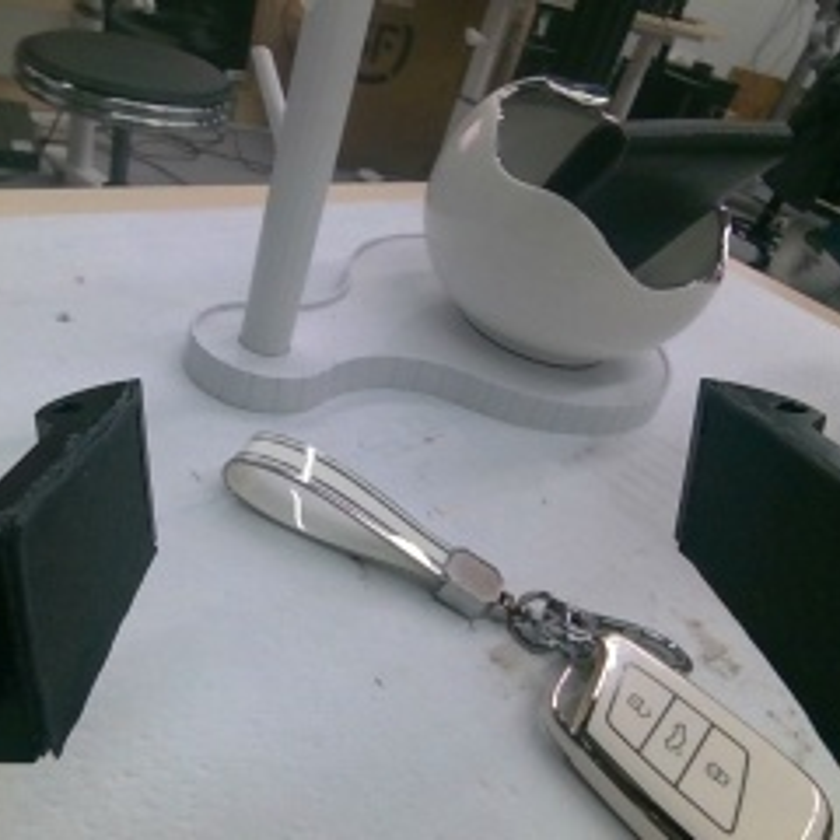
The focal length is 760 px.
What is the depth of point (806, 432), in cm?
8.8
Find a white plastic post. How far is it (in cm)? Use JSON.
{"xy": [295, 208], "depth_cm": 25.7}
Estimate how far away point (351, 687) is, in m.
0.189
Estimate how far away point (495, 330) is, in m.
0.327
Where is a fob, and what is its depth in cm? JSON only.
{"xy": [687, 775], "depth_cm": 17.4}
